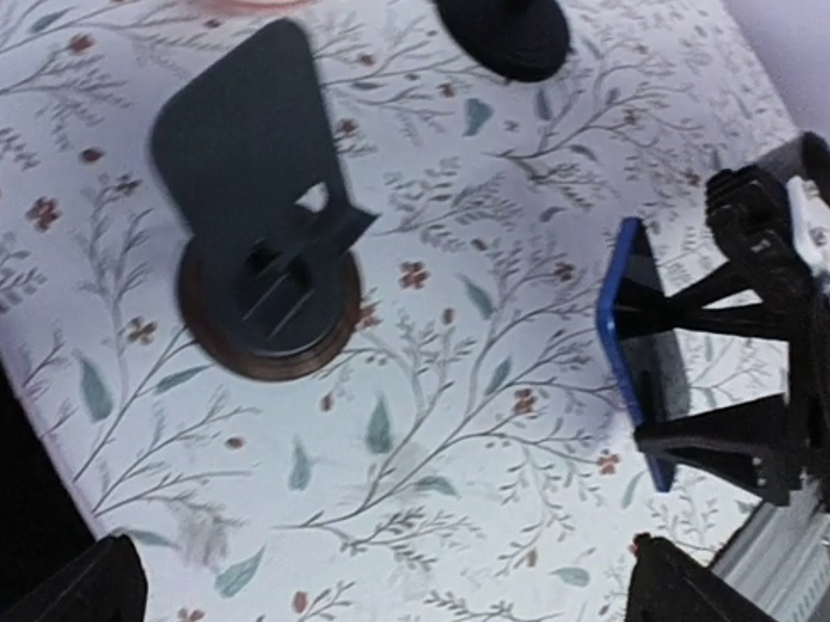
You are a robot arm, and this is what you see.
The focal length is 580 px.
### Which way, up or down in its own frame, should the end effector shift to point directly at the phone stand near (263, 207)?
up

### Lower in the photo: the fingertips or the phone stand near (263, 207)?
the fingertips

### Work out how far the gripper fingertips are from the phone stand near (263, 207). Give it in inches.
5.3 in

